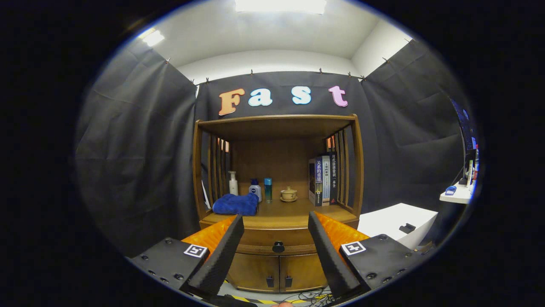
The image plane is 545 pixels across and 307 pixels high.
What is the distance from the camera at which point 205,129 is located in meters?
0.526

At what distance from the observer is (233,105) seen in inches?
58.76

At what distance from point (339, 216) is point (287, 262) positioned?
294 mm

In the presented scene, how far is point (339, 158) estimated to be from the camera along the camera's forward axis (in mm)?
614

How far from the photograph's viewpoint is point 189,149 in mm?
1343

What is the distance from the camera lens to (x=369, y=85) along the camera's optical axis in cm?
135.7

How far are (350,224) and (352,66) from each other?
2540 mm

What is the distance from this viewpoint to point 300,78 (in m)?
1.497

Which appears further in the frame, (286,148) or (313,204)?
(286,148)

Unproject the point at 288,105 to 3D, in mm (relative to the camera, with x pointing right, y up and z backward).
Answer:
(155, 686, -1452)

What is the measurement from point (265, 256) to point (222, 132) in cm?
62.9

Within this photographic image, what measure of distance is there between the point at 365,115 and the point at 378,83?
643mm

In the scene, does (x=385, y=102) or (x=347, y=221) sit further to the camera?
(x=385, y=102)

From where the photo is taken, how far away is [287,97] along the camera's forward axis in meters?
1.466

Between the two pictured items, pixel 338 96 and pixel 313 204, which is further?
pixel 338 96

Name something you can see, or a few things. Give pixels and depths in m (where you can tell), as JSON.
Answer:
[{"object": "bench", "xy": [294, 213], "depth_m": 0.558}, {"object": "drawer", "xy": [276, 243]}, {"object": "pump bottle", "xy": [233, 183], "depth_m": 0.748}, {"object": "wooden cabinet", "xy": [276, 205], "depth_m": 0.700}, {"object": "blue towel", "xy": [235, 204], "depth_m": 0.522}]

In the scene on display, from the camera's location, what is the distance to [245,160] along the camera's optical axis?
866 mm

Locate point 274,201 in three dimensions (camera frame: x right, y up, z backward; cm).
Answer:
(-0.1, -28.1, -77.5)
